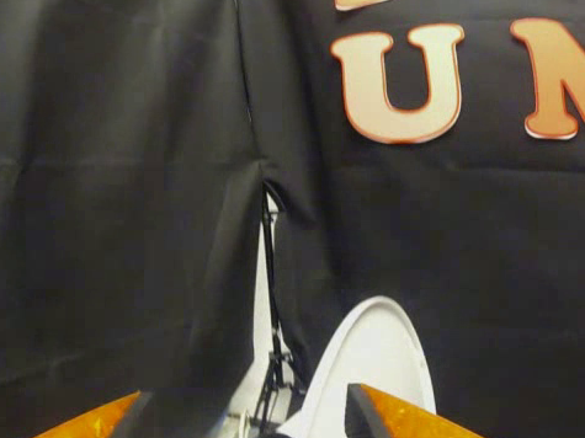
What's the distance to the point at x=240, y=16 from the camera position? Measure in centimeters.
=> 102.4 cm.
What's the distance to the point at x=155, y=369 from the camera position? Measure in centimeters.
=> 80.1 cm.
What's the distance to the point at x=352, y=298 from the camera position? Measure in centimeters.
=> 107.2 cm.
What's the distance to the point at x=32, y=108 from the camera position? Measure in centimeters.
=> 57.0 cm.
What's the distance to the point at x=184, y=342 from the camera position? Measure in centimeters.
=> 88.0 cm.
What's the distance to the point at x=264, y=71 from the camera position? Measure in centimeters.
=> 104.4 cm.
